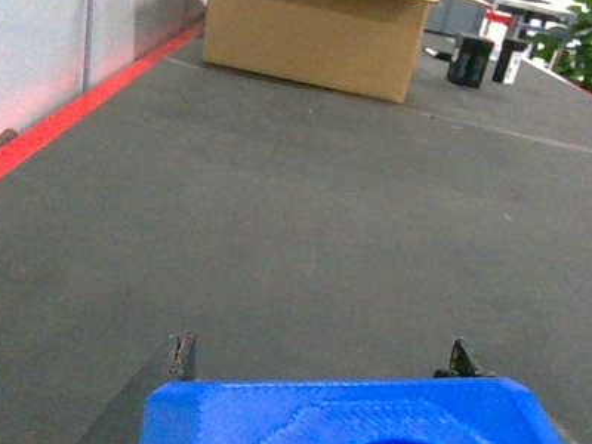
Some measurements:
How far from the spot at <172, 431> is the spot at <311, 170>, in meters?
0.785
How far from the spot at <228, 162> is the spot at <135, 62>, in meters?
0.536
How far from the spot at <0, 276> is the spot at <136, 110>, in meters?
0.505
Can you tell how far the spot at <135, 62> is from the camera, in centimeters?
121.6
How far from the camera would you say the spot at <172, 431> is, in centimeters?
6.4
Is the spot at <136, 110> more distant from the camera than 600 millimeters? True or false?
True.
